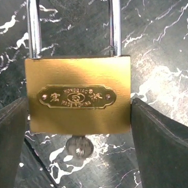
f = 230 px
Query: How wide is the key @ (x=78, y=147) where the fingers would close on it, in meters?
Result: Just about 0.019 meters.
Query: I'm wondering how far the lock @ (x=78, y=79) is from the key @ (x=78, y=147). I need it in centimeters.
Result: The distance is about 4.6 centimeters.
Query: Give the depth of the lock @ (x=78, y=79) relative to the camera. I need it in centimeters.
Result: Depth: 14.0 centimeters.
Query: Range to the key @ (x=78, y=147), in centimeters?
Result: 14.9 centimeters.
